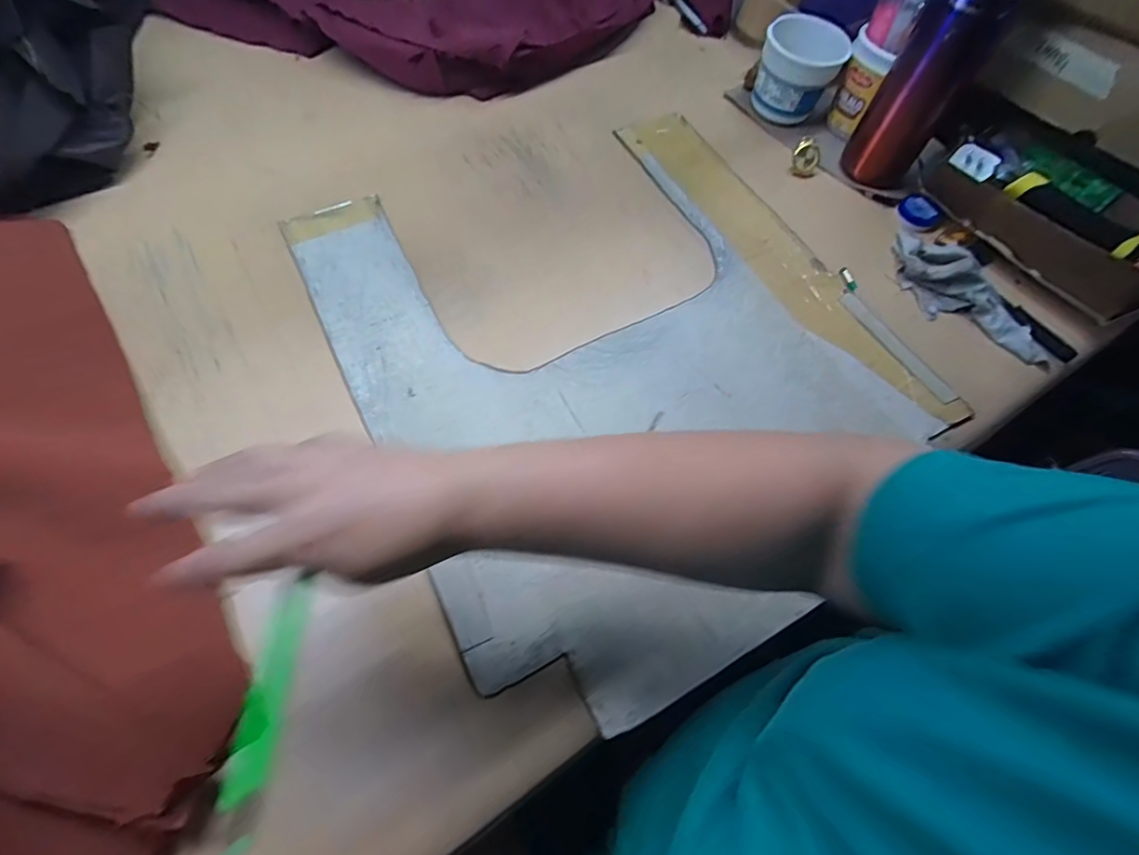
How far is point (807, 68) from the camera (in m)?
0.565
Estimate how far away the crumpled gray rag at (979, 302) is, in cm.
49.6
